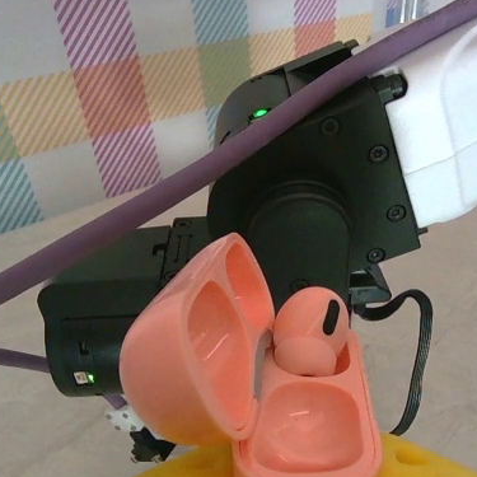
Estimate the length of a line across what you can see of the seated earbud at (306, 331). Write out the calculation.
True size ≈ 1.5 cm
Opposite edges: (274, 331), (346, 331)
Size in the image = 346 - 274 = 72 px
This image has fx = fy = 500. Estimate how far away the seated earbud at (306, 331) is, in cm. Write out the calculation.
Distance from the camera = focal length · true size / size in the image = 500 · 1.5 / 72 = 10.4 cm
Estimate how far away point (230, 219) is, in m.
0.159
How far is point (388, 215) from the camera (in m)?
0.162
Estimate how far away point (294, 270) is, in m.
0.154
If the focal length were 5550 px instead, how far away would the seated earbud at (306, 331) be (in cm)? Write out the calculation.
Distance from the camera = focal length · true size / size in the image = 5550 · 1.5 / 72 = 115.6 cm
